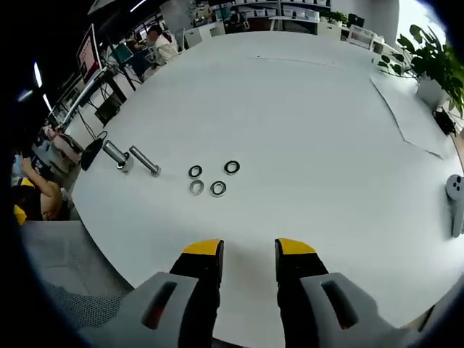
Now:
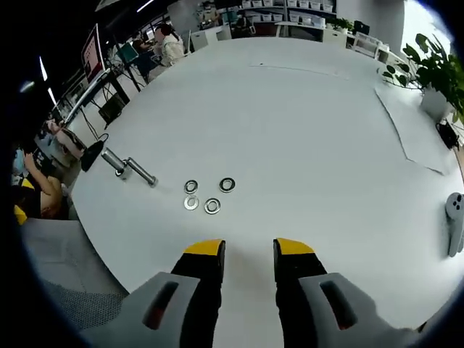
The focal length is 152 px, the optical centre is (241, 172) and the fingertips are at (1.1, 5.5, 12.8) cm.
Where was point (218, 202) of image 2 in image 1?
[223, 185]
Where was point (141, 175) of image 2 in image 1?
[144, 163]
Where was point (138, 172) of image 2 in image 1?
[141, 161]
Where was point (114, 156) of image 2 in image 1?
[116, 149]
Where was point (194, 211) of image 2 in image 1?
[199, 196]
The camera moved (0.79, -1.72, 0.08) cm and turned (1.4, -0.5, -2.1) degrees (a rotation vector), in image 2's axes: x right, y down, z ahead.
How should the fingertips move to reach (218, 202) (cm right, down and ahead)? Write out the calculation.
Same point in image 1: (223, 185)
Lens distortion: small
With the camera's turn undone = (223, 185) rotated by (-1.4, 0.5, 2.1) degrees = (224, 188)
Parallax in y = 188 − 202 = -14 px
Pixels from centre = 188 − 172 = 16 px
Depth = (focal length × move down − pixels from centre × move ahead) ÷ parallax = (152 × (-1.72) − 16 × 0.08) ÷ (-14) = (-261.44 − 1.28) ÷ (-14) = -262.72 ÷ (-14) = 18.8 cm
Right of the camera = (x − centre x) × depth ÷ focal length = (218 − 241) × 18.8 ÷ 152 = -2.8 cm
Down from the camera = (y − centre y) × depth ÷ focal length = (202 − 172) × 18.8 ÷ 152 = 3.7 cm
Offset = (right, down, depth) − fingertips = (-2.8, 3.7, 18.8) − (1.1, 5.5, 12.8) = (-3.9, -1.8, 6.0) cm
Between the fingers? no
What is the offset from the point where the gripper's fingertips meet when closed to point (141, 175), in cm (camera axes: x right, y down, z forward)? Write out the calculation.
Same point in image 1: (144, 163)
Lens distortion: too large to triangulate
Depth ≈ 19.2 cm
Right of the camera ≈ -14.9 cm
Down from the camera ≈ 0.4 cm
Offset = (right, down, depth) − fingertips = (-14.9, 0.4, 19.2) − (1.1, 5.5, 12.8) = (-16.0, -5.1, 6.4) cm
Between the fingers? no
